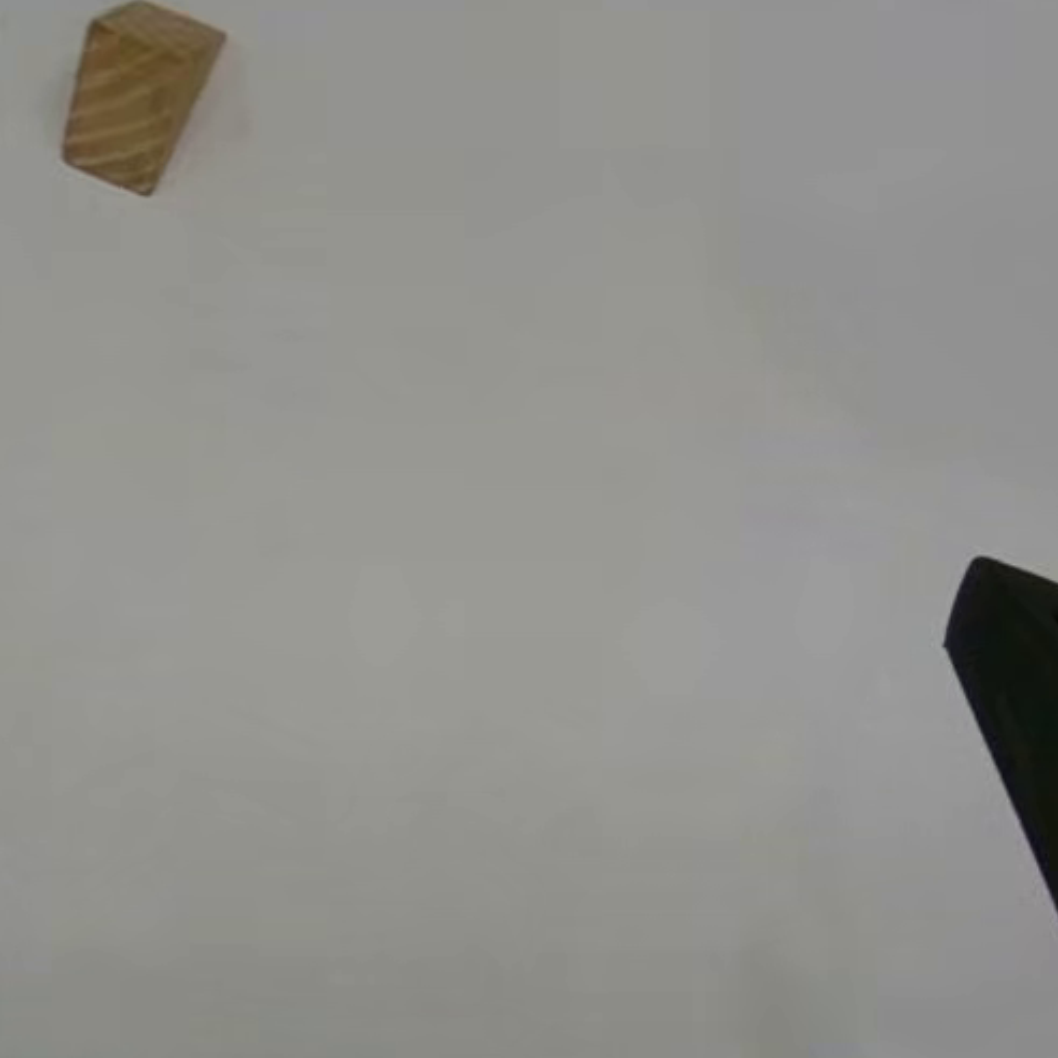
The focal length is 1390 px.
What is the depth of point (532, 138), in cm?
34.5
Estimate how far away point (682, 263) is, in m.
0.342
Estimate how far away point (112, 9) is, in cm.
32.8
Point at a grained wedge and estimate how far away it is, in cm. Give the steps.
Pixel: (143, 97)
Opposite edges: (94, 178), (168, 8)
Span in the image = √((168 − 94)² + (178 − 8)²) = 185 px
Physical span ≈ 4.3 cm
Distance = focal length × physical span / span in the image = 1390 × 4.3 / 185 = 32.3 cm
